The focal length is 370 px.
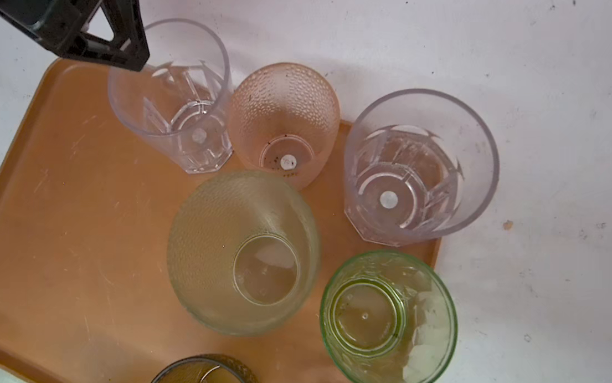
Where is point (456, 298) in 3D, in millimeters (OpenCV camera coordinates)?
(109, 76, 293)

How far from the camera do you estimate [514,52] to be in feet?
1.138

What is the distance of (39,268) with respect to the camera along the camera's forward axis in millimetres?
293

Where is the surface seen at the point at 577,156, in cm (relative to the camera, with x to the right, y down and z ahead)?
(20.5, -2.4, 32.2)

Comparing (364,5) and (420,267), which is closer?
(420,267)

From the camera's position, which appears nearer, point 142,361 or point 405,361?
point 405,361

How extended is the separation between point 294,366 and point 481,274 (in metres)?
0.154

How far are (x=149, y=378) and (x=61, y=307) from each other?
0.096m

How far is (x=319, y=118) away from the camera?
0.274 m

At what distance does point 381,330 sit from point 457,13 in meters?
0.266

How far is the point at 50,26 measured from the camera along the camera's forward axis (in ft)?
0.506

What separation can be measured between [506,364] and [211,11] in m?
0.374

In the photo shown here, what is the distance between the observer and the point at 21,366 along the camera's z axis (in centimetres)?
27.2

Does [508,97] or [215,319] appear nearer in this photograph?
[215,319]

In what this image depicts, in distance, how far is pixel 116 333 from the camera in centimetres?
28.0

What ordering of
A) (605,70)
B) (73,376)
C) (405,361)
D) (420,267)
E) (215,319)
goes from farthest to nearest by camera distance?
(605,70), (73,376), (405,361), (420,267), (215,319)

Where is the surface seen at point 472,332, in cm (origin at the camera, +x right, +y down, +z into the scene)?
(11.8, 9.7, 28.6)

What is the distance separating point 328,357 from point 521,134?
0.740 feet

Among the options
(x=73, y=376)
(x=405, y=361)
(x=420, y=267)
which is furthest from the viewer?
(x=73, y=376)

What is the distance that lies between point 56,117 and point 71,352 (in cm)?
20.5

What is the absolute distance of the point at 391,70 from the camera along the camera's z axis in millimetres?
344

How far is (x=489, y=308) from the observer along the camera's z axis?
0.291m

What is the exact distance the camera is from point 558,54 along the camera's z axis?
34.6 cm
